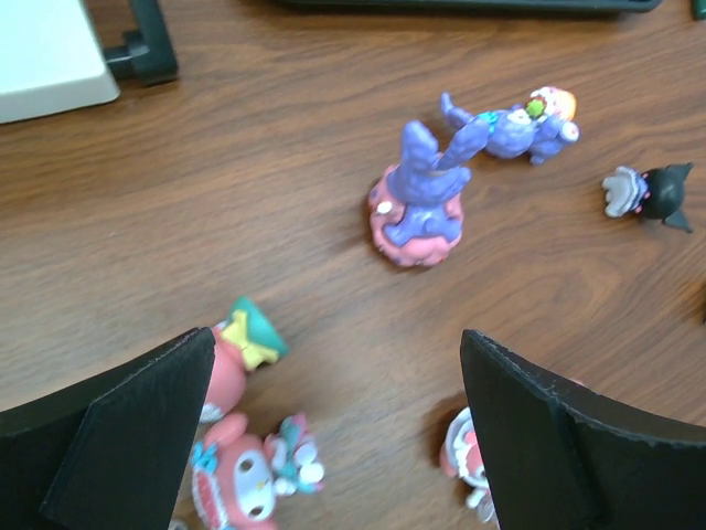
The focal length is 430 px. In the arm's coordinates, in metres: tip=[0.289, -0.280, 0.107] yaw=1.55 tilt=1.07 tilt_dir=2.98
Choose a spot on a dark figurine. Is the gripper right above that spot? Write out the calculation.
Dark figurine: pixel (651, 193)
Spot straight below the gripper: (300, 347)
Error right in the picture ≈ 0.234 m
Error up in the picture ≈ 0.106 m
Picture right, in the arm's axes = (cos(yaw), sin(yaw)) = (cos(1.55), sin(1.55)) = (0.021, 1.000)
Picture up, in the arm's axes = (-sin(yaw), cos(yaw)) = (-1.000, 0.021)
Move = error right × picture right + error up × picture up = 0.234 × (0.021, 1.000) + 0.106 × (-1.000, 0.021) = (-0.101, 0.236) m
Target = tip + move = (0.289, -0.280) + (-0.101, 0.236) = (0.188, -0.044) m
Length of the move = √((-0.101)² + 0.236²) = 0.257 m
Lined up (within 0.02 m)? 0.257 ≥ 0.02, so no
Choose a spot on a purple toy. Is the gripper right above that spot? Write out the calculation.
Purple toy: pixel (415, 199)
Spot straight below the gripper: (300, 347)
Error right in the picture ≈ 0.052 m
Error up in the picture ≈ 0.076 m
Picture right, in the arm's axes = (cos(yaw), sin(yaw)) = (cos(1.55), sin(1.55)) = (0.021, 1.000)
Picture up, in the arm's axes = (-sin(yaw), cos(yaw)) = (-1.000, 0.021)
Move = error right × picture right + error up × picture up = 0.052 × (0.021, 1.000) + 0.076 × (-1.000, 0.021) = (-0.075, 0.054) m
Target = tip + move = (0.289, -0.280) + (-0.075, 0.054) = (0.214, -0.226) m
Length of the move = √((-0.075)² + 0.054²) = 0.092 m
Lined up (within 0.02 m)? 0.092 ≥ 0.02, so no
